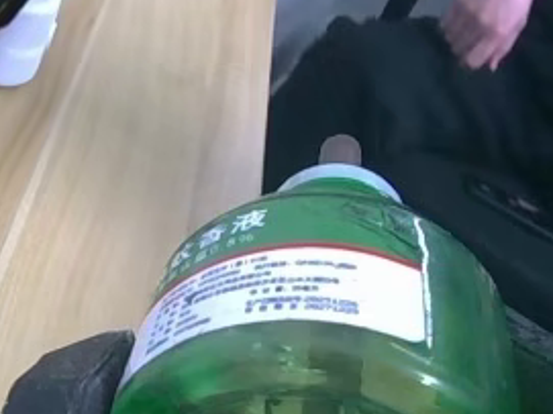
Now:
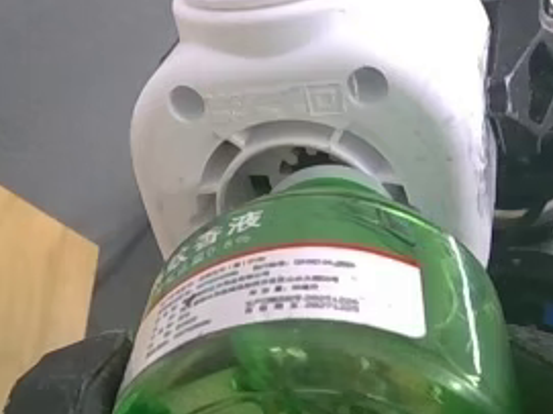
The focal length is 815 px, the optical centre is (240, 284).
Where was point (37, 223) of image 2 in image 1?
out of view
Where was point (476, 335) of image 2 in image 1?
on the gripper
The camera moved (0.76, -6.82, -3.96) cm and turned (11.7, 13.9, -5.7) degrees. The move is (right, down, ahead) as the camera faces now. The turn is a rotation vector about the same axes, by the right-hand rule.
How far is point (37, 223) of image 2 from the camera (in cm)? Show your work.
Same point in image 1: out of view, so can't triangulate
Depth by eye ≈ 60.3 cm
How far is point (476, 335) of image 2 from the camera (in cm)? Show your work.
Same point in image 1: it moves with the camera, so can't triangulate
Depth by eye ≈ 7.9 cm
